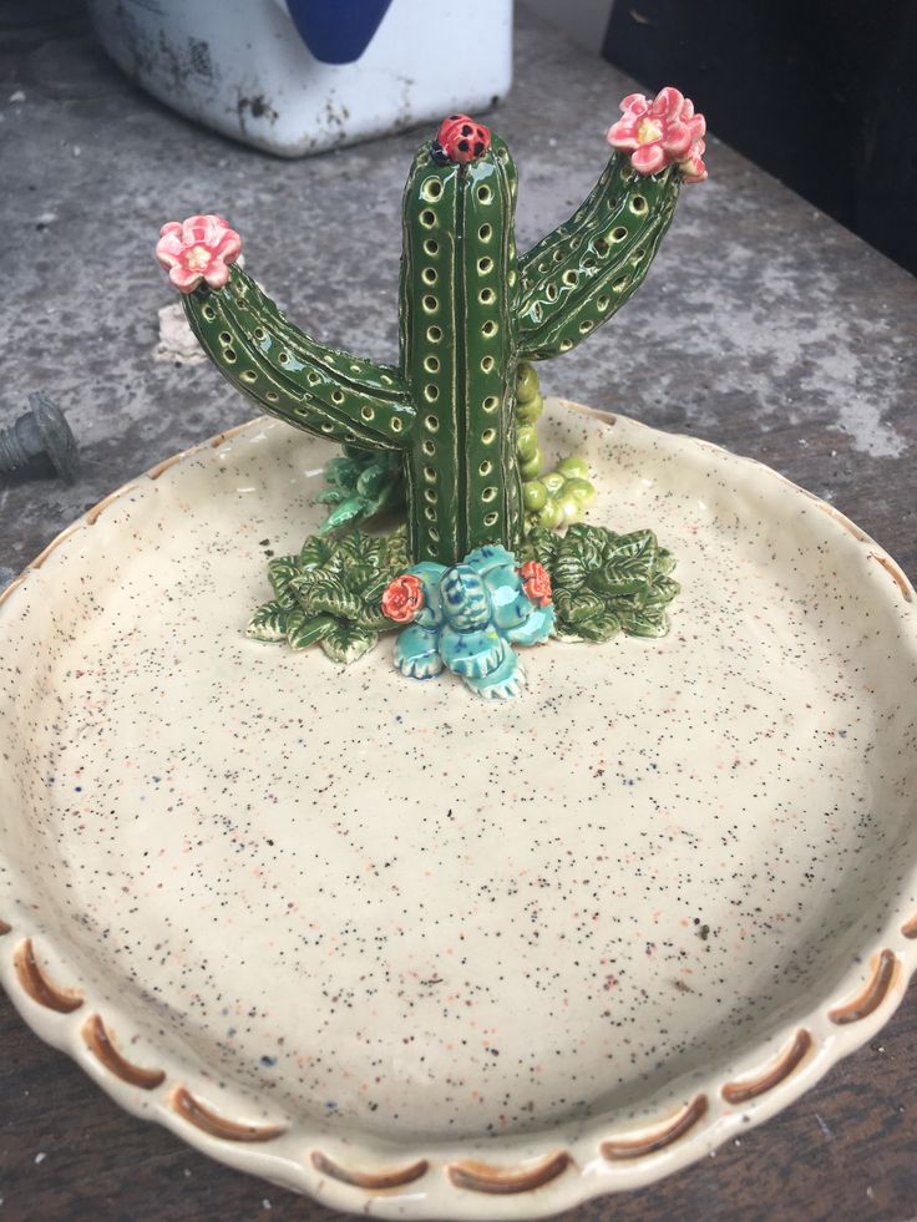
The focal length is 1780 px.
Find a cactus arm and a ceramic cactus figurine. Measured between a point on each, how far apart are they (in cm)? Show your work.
Cactus arm: pixel (297, 368), depth: about 39.8 cm
Ceramic cactus figurine: pixel (452, 315), depth: about 39.2 cm
Gap in the image plane: about 3.6 cm
Depth gap = 39.8 - 39.2 = 0.6 cm
Total distance = sqrt(gap in the image plane^2 + depth gap^2) = sqrt(3.6^2 + 0.6^2) = 3.6 cm
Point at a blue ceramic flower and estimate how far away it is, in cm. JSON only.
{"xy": [471, 618], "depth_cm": 41.8}
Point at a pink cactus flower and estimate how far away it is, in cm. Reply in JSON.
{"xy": [662, 133], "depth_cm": 38.8}
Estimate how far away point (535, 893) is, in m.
0.39
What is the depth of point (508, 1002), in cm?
36.9
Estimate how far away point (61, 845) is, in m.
0.40
